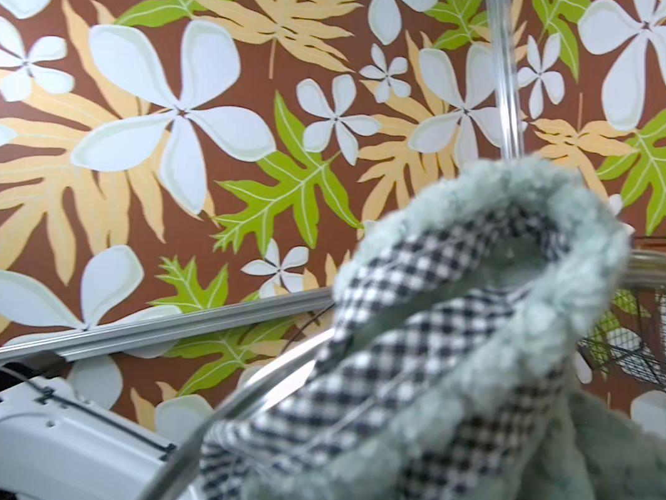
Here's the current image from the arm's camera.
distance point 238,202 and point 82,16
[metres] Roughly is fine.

Approximately 0.29 metres

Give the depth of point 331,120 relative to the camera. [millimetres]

Approximately 751 millimetres

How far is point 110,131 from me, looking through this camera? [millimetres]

Approximately 672 millimetres

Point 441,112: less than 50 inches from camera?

Yes

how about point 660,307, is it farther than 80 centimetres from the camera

No

